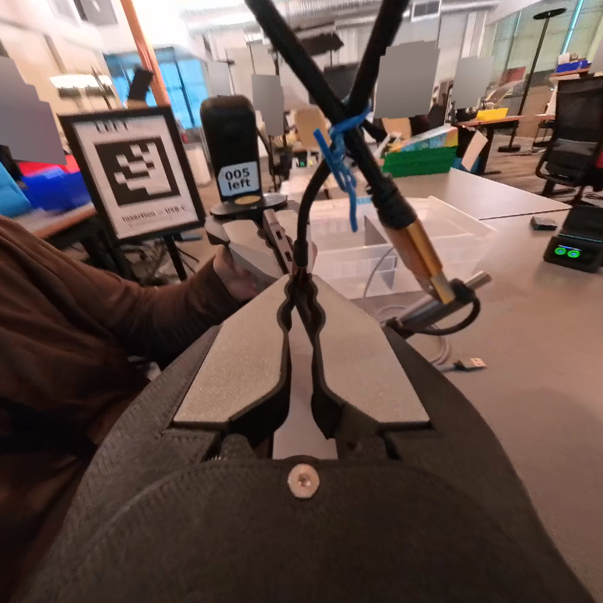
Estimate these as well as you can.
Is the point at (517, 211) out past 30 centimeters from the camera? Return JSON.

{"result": true}

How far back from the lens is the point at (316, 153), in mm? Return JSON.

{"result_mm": 1781}

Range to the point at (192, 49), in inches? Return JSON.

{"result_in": 189.4}

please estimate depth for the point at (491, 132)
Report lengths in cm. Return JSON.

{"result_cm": 369.0}

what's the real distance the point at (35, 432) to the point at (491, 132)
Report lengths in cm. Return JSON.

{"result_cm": 517.5}

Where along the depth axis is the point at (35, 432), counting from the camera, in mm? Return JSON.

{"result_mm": 246}

